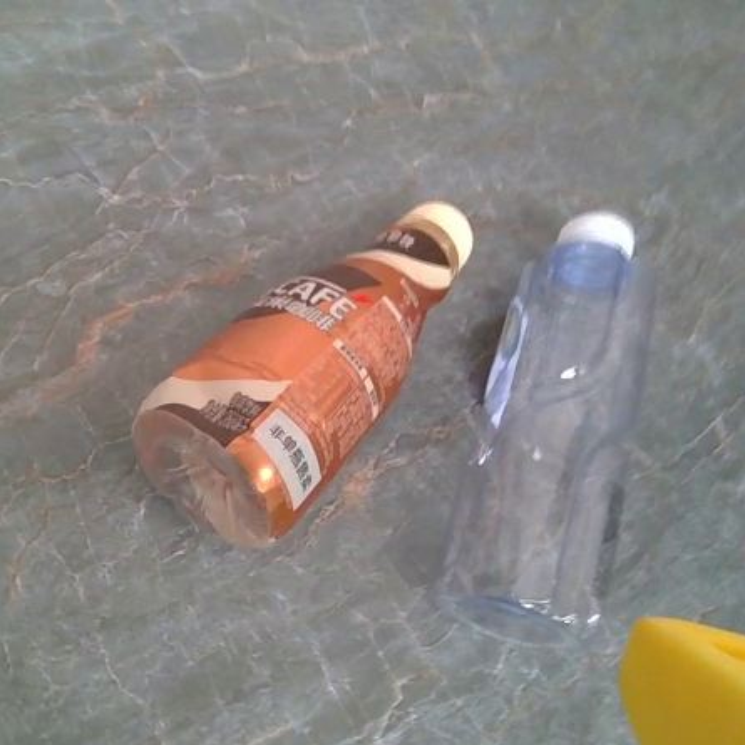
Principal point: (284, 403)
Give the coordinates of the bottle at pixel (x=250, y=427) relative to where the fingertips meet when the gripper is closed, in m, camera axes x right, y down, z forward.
(-0.011, -0.028, 0.086)
